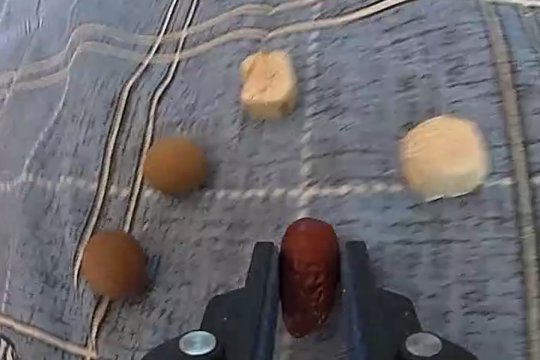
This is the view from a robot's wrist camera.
- What horizontal direction, left or right, takes the white chunk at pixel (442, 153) to the dark red date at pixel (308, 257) in this picture?
- left
- Is a finger opening of 1.8 inches too small for the white chunk? (yes/no)
- no
- To head to the white chunk, should the dark red date move down or up in the image?
- up
